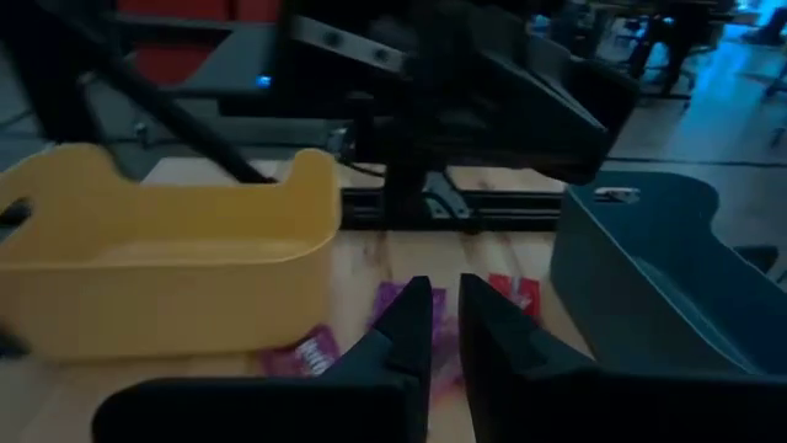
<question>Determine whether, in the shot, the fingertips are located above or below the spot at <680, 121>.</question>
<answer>In the shot, the fingertips are below the spot at <680, 121>.</answer>
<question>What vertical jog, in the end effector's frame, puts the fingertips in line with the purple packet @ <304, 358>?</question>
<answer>Move 16.5 centimetres down.</answer>
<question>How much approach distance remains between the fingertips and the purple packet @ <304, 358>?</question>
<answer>Estimated 17.3 centimetres.</answer>
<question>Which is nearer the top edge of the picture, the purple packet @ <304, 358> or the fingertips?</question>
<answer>The fingertips are closer to the top edge than the purple packet @ <304, 358>.</answer>
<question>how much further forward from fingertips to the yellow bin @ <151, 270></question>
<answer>Approx. 13.5 centimetres.</answer>
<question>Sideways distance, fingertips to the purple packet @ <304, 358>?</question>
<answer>That's 8.8 centimetres to the left.</answer>
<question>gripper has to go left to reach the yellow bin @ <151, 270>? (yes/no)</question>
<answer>Yes.</answer>
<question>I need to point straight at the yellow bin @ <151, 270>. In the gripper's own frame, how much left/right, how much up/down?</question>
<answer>It's 17.1 centimetres to the left and 6.4 centimetres down in the gripper's frame.</answer>
